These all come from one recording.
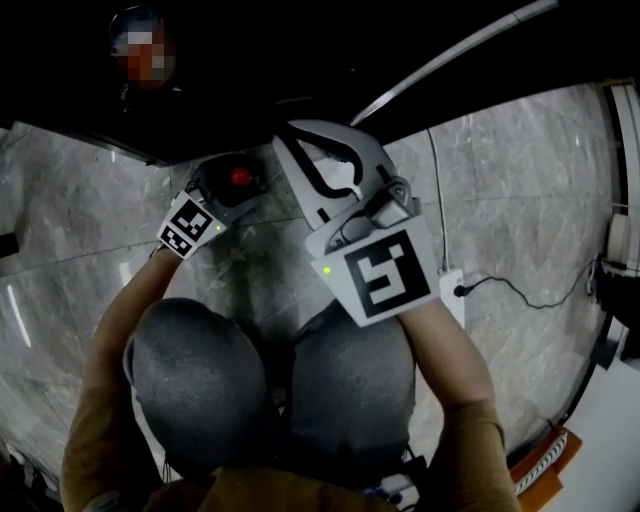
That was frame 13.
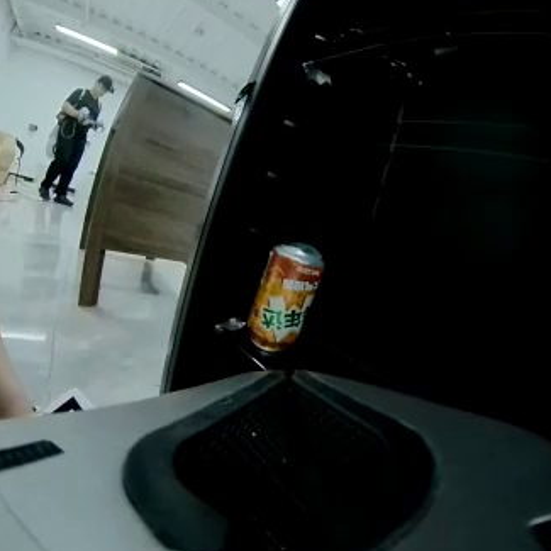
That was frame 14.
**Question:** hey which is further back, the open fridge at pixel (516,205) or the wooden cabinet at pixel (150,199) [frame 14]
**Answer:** the wooden cabinet

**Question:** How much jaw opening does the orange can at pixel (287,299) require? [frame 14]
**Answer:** about 5.8 cm

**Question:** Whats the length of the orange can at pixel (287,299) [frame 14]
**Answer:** about 12.6 cm

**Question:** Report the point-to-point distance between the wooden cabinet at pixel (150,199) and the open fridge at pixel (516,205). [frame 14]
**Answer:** about 93.6 cm

